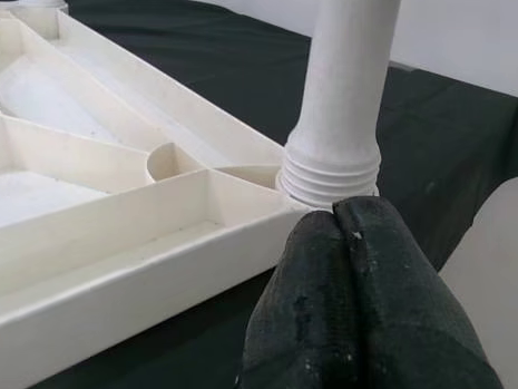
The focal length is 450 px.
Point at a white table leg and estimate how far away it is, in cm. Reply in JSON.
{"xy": [332, 156], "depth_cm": 23.7}
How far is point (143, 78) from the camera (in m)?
0.39
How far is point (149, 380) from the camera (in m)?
0.17
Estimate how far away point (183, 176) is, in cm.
24.3
